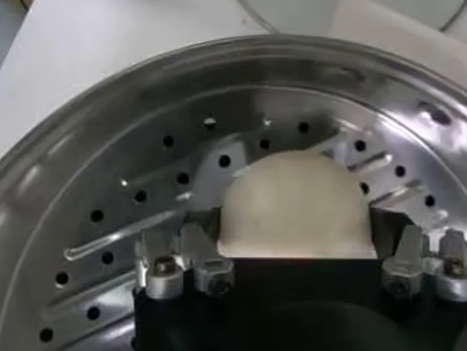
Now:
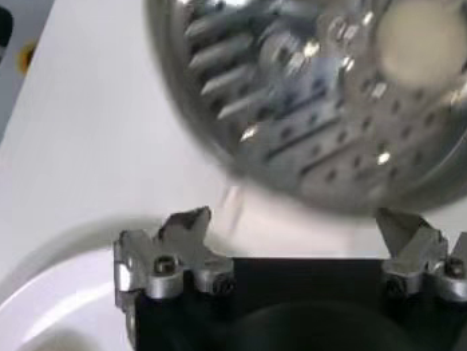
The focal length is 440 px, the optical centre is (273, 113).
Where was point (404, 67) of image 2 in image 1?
out of view
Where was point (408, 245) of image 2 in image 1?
on the gripper
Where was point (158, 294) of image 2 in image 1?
on the gripper
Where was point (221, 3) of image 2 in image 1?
[95, 306]
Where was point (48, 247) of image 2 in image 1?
out of view
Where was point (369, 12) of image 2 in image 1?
hidden
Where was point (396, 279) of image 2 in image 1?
on the gripper
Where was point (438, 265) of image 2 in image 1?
on the gripper
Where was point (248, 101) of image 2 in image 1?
out of view
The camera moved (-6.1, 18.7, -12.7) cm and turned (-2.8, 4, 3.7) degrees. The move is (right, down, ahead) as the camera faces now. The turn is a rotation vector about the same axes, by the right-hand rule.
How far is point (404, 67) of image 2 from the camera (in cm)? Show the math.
Same point in image 1: out of view, so can't triangulate
Depth by eye: about 34.5 cm
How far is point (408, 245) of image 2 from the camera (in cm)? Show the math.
Same point in image 1: it moves with the camera, so can't triangulate
Depth by eye: about 17.2 cm
